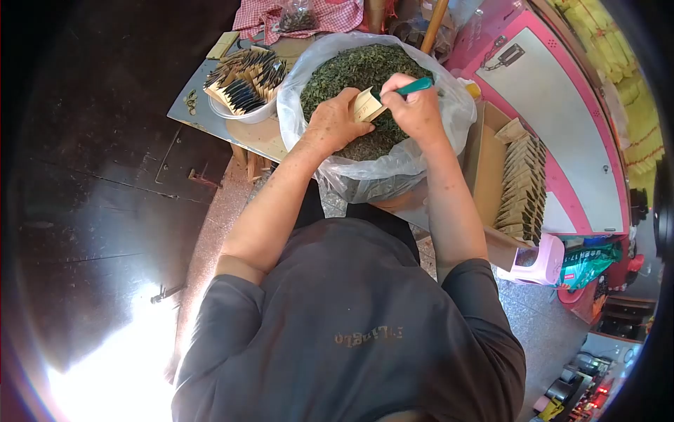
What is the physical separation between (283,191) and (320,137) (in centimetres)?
8.7

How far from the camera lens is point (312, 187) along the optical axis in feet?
1.789

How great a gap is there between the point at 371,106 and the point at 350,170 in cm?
10.6

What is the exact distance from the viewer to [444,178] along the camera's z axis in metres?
0.269

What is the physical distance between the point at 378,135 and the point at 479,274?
0.302 meters

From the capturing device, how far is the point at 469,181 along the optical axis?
421 millimetres

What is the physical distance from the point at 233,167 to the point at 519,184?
111.7cm

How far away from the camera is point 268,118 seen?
1.373 feet

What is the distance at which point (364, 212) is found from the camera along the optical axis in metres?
0.557

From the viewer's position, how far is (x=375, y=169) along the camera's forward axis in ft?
1.050

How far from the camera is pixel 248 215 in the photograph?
0.834 ft

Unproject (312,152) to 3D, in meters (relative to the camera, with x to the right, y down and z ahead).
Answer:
(-0.039, -0.074, 0.275)

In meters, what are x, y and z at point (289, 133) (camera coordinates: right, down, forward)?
(-0.089, -0.125, 0.338)

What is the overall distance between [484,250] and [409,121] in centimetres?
21.6

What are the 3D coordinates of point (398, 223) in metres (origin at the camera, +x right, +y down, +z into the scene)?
(0.140, 0.038, 0.528)

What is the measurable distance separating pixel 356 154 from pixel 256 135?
0.226 meters

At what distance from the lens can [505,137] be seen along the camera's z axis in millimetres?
476

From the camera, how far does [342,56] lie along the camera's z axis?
34.8 centimetres
